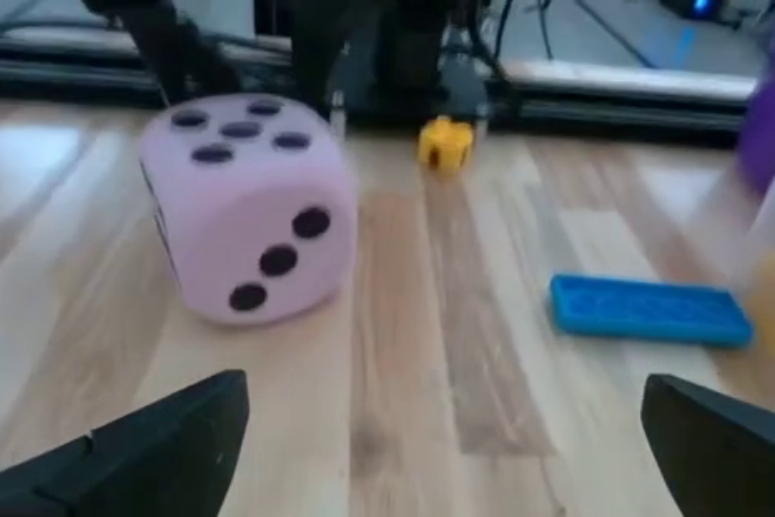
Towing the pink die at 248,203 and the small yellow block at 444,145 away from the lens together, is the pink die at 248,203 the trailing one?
yes
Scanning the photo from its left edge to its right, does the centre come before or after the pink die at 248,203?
after
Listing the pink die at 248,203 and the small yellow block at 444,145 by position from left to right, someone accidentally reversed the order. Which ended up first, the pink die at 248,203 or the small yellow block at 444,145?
the small yellow block
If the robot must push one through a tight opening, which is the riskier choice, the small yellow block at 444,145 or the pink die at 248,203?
the pink die
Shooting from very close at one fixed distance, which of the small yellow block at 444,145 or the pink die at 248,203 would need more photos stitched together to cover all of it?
the pink die
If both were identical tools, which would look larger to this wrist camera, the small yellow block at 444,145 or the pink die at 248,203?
the pink die
